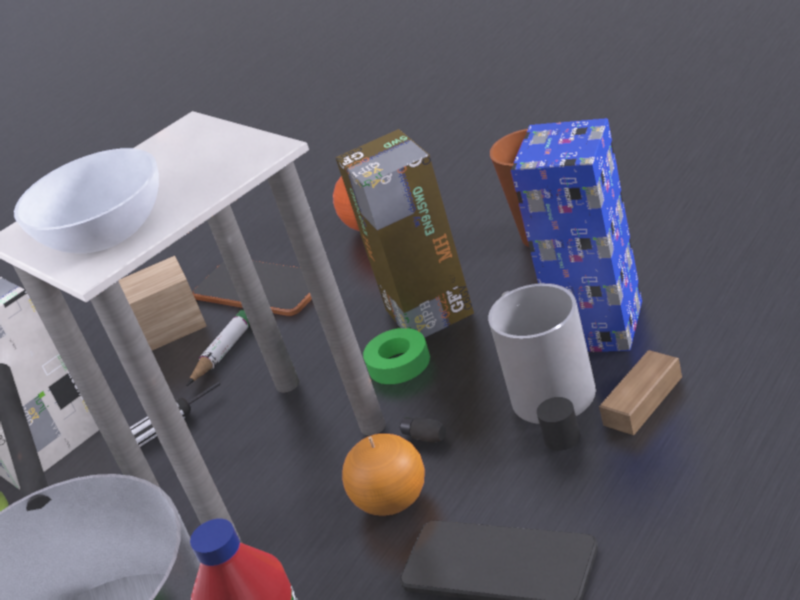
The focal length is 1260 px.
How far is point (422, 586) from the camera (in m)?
0.96
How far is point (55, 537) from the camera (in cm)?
102.7
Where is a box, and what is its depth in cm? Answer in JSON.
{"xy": [580, 226], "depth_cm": 106.8}
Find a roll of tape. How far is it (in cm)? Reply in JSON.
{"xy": [400, 364], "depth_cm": 117.8}
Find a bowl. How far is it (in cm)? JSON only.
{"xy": [90, 198], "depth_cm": 97.0}
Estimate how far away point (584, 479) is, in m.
1.02
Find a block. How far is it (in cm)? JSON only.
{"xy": [162, 303], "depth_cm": 132.4}
